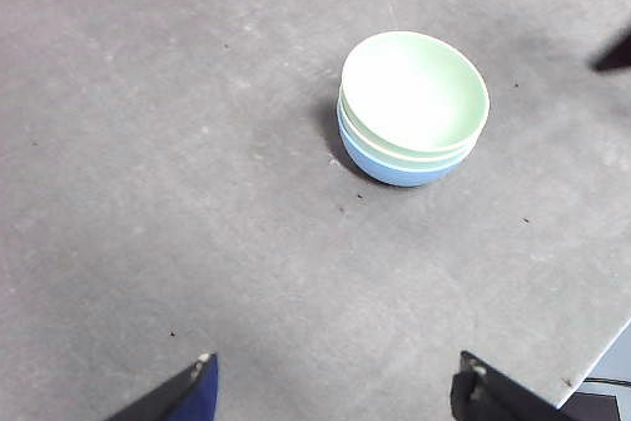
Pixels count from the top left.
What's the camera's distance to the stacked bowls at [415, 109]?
It's roughly 0.570 m from the lens.

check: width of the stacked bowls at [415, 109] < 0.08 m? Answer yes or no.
No

